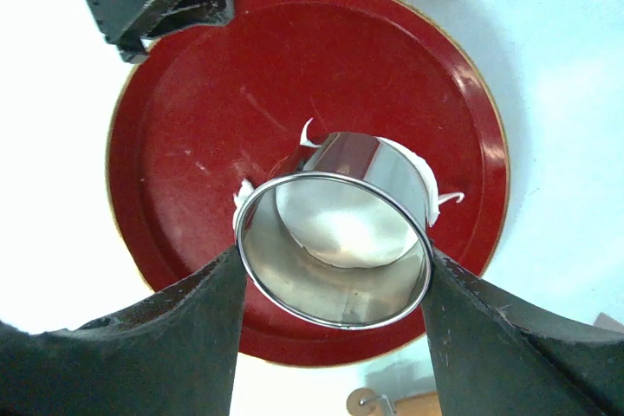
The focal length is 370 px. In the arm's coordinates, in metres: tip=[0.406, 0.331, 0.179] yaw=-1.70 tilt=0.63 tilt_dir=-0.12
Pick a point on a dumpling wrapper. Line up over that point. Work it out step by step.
Dumpling wrapper: at (342, 235)
Where the gripper would land: (334, 246)
Gap right in the picture ≈ 0.003 m
Gap up in the picture ≈ 0.005 m
Picture right, in the arm's axes = (cos(yaw), sin(yaw)) = (cos(-1.70), sin(-1.70)) = (-0.129, -0.992)
Picture up, in the arm's axes = (-sin(yaw), cos(yaw)) = (0.992, -0.129)
Move = gap right × picture right + gap up × picture up = 0.003 × (-0.129, -0.992) + 0.005 × (0.992, -0.129) = (0.005, -0.004) m
Goal = tip + move = (0.406, 0.331) + (0.005, -0.004) = (0.411, 0.327) m
Distance to move = √(0.005² + (-0.004)²) = 0.006 m
Lined up to begin with (within 0.02 m)? 0.006 < 0.02, so yes
